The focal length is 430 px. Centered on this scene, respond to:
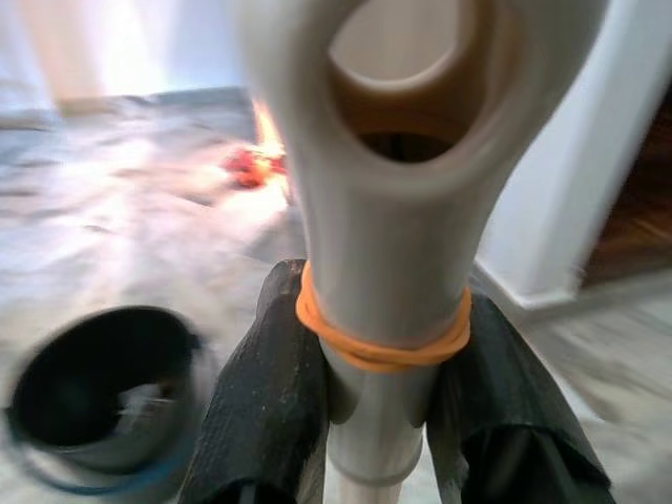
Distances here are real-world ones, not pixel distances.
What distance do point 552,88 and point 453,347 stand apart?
3.8 cm

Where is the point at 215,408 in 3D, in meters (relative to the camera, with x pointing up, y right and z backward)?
(-0.023, -0.018, -0.062)

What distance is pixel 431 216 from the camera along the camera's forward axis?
0.062 m

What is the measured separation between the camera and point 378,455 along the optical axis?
3.37 inches

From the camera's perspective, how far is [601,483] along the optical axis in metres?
0.066

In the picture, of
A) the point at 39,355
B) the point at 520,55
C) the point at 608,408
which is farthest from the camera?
the point at 608,408

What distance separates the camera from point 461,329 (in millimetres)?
64

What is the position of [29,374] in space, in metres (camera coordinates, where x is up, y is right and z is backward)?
(-0.206, -0.515, -0.716)

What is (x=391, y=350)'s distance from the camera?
0.199 feet

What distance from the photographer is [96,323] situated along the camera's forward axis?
0.806m

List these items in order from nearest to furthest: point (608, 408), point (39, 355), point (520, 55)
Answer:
point (520, 55)
point (39, 355)
point (608, 408)

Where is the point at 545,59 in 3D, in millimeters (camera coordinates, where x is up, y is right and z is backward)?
(24, 26, -54)

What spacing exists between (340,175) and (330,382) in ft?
0.110

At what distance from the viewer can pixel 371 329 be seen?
60mm

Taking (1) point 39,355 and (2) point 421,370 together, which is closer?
(2) point 421,370

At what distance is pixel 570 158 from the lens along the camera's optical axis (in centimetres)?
88.1

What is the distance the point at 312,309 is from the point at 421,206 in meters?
0.022

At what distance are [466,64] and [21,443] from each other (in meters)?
0.810

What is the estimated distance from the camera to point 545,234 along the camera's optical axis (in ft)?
3.193

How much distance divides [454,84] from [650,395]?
1.187 metres

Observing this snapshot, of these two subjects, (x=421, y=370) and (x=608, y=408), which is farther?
(x=608, y=408)

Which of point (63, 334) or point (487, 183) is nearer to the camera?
point (487, 183)
